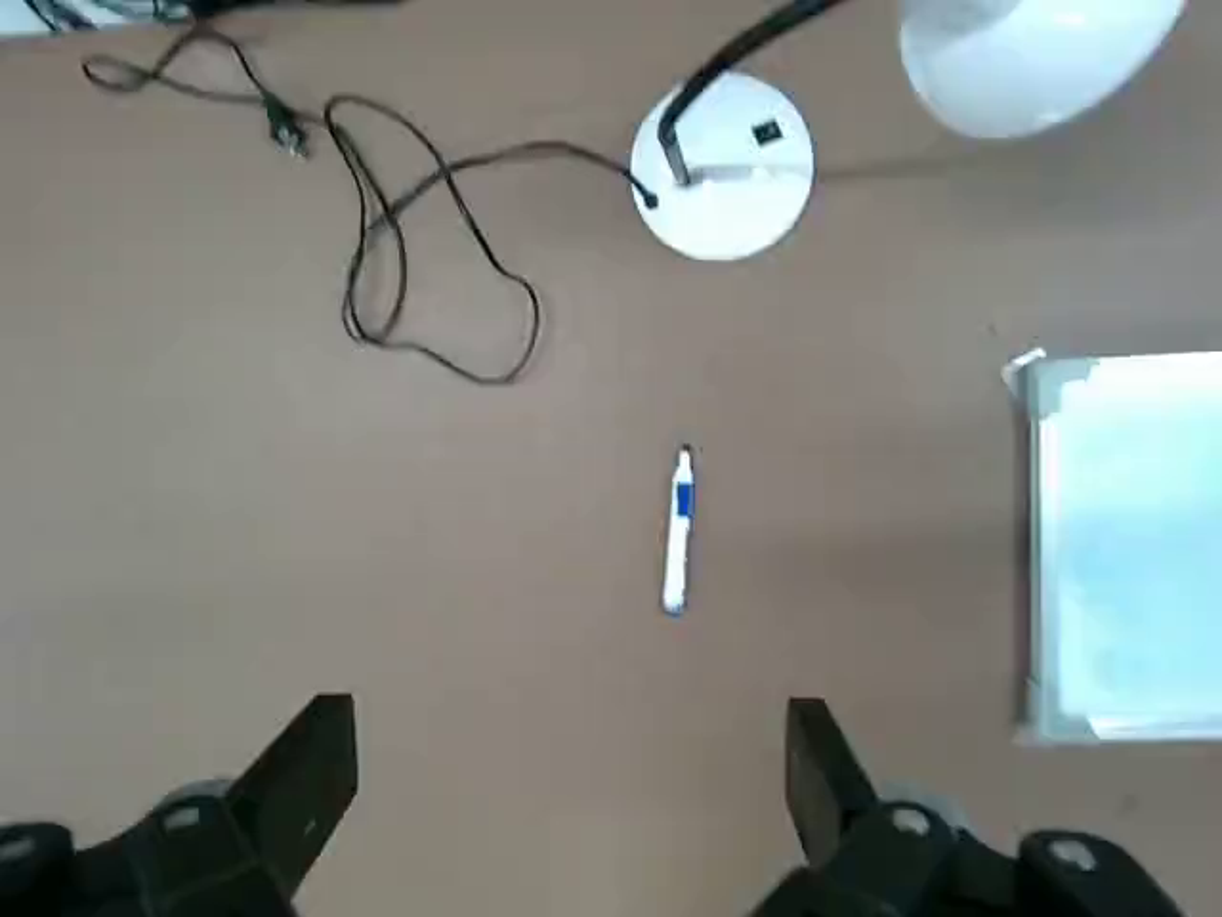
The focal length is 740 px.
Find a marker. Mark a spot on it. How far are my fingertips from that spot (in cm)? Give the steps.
Where the fingertips would meet: pixel (575, 709), depth: about 15.6 cm
Marker: pixel (684, 476), depth: about 59.2 cm
Ahead = object depth - fingertip depth = 59.2 - 15.6 = 43.6 cm
Right of the fingertips: about 6.4 cm
Down from the fingertips: about -4.5 cm
Total distance = sqrt(ahead^2 + right^2 + down^2) = sqrt(43.6^2 + 6.4^2 + (-4.5)^2) = 44.3 cm
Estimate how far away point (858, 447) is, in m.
0.585
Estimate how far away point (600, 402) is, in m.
0.601
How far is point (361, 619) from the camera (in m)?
0.632
